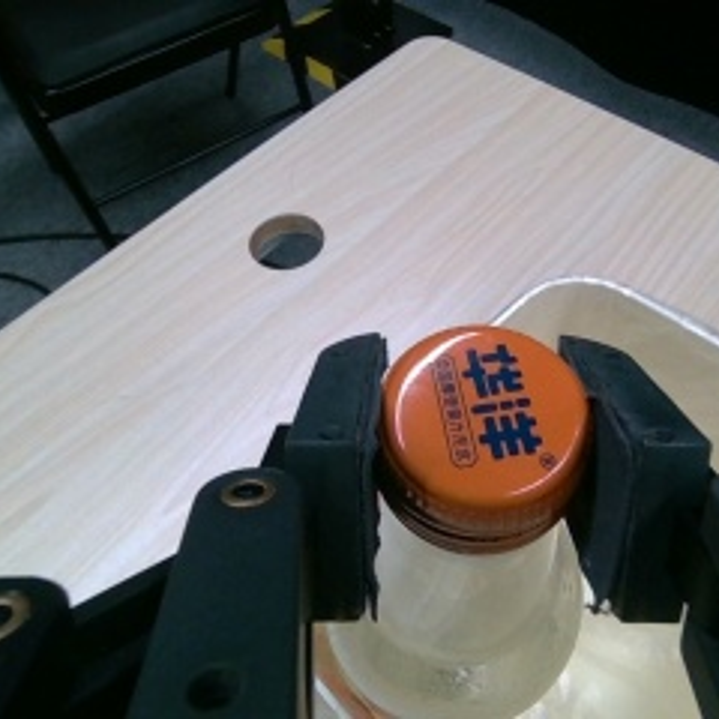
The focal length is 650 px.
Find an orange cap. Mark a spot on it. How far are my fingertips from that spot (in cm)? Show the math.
Where the fingertips would meet: at (471, 402), depth: about 11.4 cm
Orange cap: at (483, 405), depth: about 8.8 cm
Forward = object depth - fingertip depth = 8.8 - 11.4 = -2.6 cm
Right of the fingertips: about -0.1 cm
Down from the fingertips: about -0.1 cm
Total distance = sqrt(forward^2 + right^2 + down^2) = sqrt((-2.6)^2 + (-0.1)^2 + (-0.1)^2) = 2.6 cm
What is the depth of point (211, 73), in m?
1.568
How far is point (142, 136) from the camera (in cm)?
144.7
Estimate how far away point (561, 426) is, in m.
0.086
